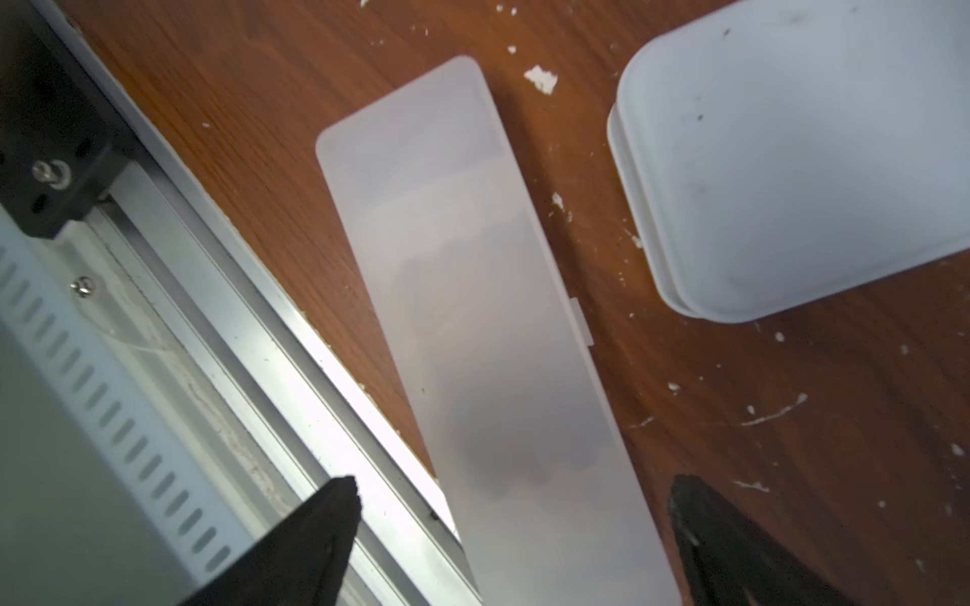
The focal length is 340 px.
In the gripper's frame of reference, is the slim frosted pencil case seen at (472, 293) up or down from the jaws' axis, and how much? 30 mm up.
If I wanted my jaws lined up with the slim frosted pencil case, how far would I slide sideways? 11 mm left, approximately.
what is distance of the slim frosted pencil case to the camera Roughly 139 mm.
